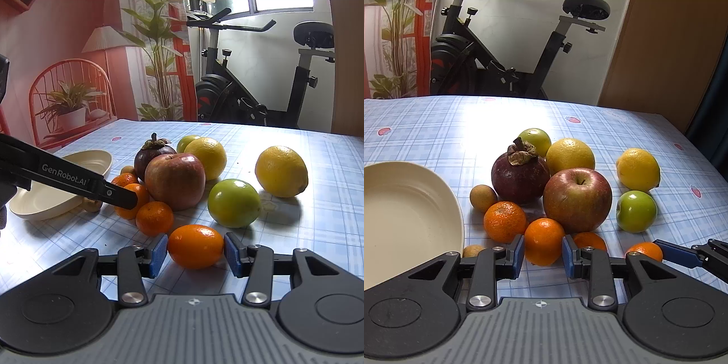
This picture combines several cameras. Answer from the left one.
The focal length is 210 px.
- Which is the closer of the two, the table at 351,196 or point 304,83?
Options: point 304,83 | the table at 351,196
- the table at 351,196
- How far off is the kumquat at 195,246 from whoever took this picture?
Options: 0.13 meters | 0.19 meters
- 0.13 meters
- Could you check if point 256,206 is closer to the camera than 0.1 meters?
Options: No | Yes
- No
